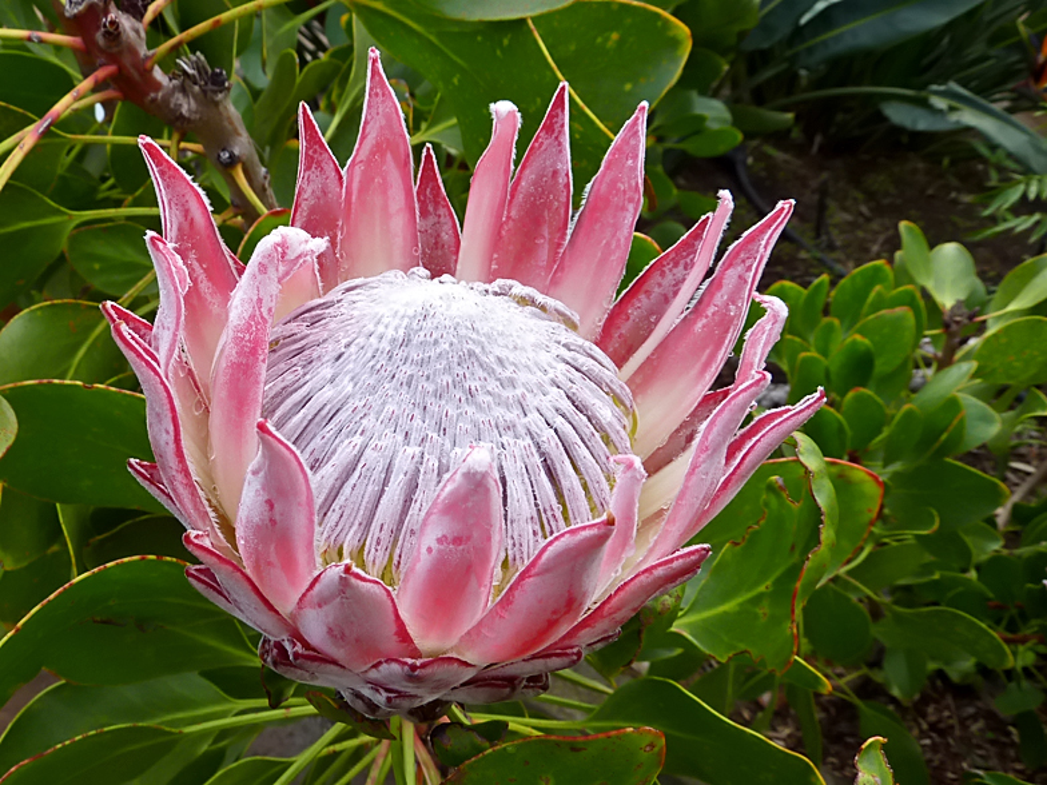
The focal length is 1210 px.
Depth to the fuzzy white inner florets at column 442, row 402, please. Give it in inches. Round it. 11 in from the camera.
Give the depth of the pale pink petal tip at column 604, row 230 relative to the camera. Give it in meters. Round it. Its depth is about 0.33 m.
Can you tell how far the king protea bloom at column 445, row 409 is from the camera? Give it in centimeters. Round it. Depth: 29 cm.
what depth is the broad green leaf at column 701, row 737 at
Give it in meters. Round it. About 0.34 m from the camera.
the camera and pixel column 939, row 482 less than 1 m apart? Yes
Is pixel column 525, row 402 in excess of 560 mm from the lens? No
